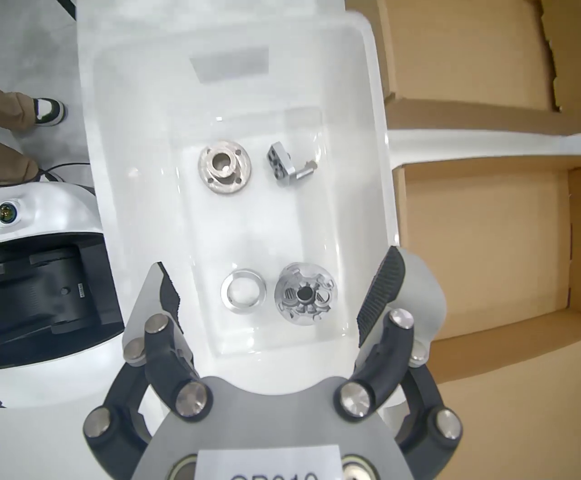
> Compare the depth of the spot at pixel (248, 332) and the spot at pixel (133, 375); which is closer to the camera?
spot at pixel (133, 375)
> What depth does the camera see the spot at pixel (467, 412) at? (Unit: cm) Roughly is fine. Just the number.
20
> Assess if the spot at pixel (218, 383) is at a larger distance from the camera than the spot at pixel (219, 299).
No.
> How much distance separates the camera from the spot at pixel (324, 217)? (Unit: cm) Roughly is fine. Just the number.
25
